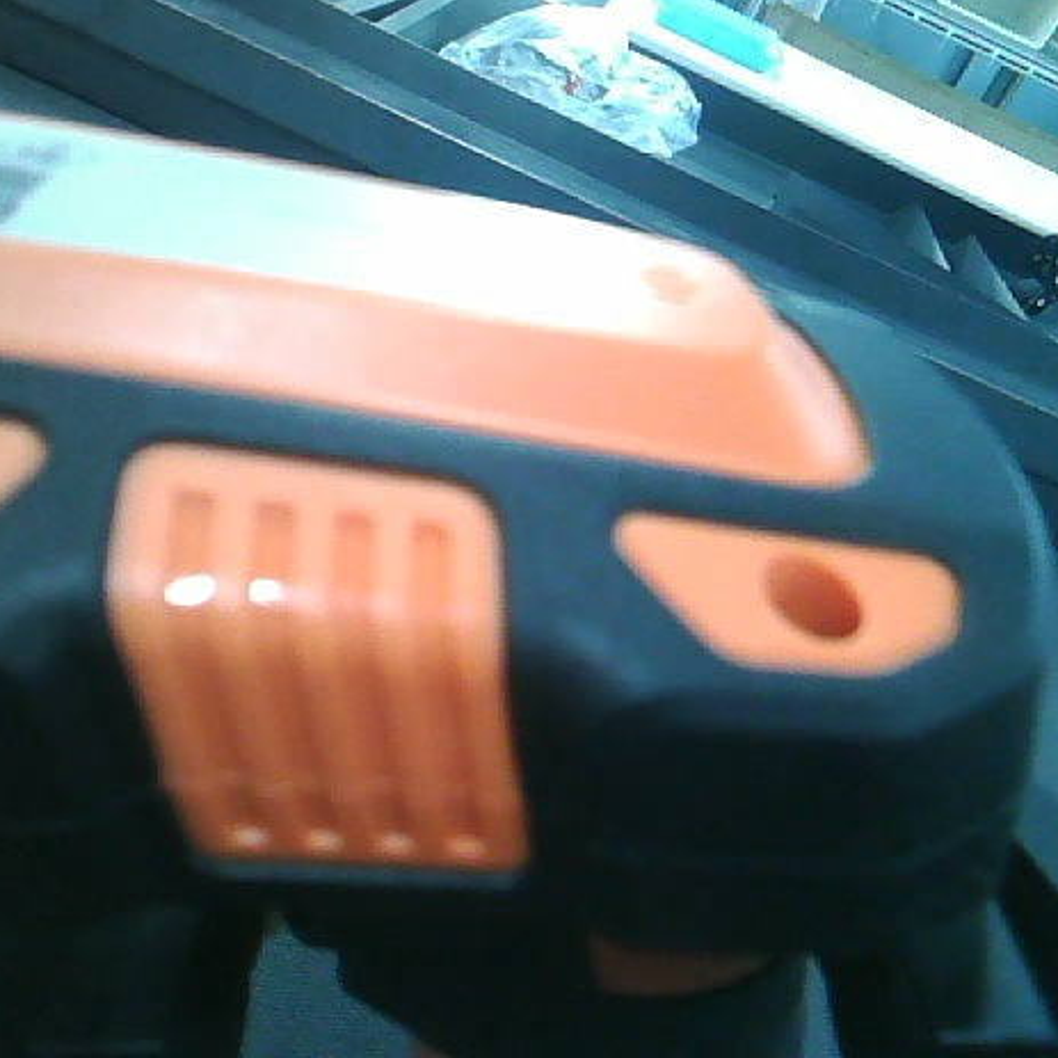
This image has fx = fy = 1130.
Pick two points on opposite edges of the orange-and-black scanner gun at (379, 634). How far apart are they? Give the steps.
Actual size ≈ 5.4 cm
Endpoints: (324, 942), (459, 198)
Size in pixels = √((459 - 324)² + (942 - 198)²) = 756 px
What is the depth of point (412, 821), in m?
0.061
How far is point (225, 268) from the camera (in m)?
0.069
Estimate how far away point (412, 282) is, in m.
0.073
